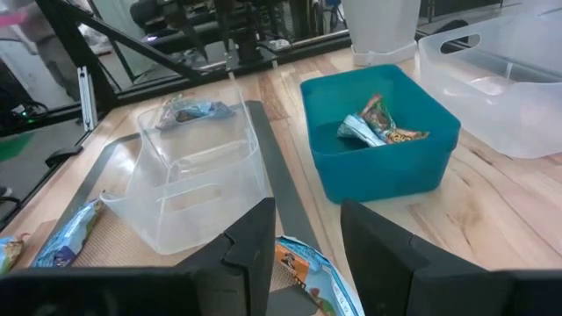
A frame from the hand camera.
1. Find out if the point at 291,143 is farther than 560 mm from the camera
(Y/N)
N
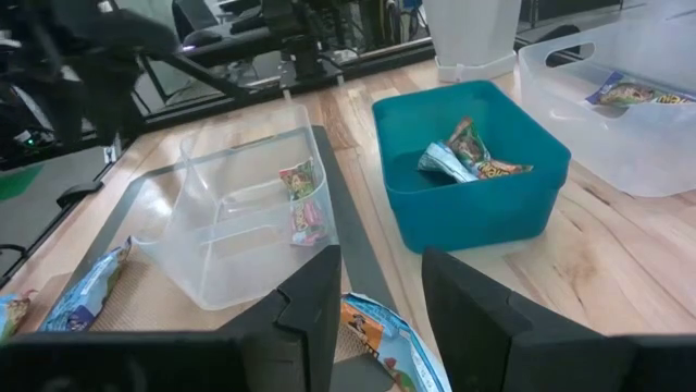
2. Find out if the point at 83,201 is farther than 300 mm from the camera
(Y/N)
Y
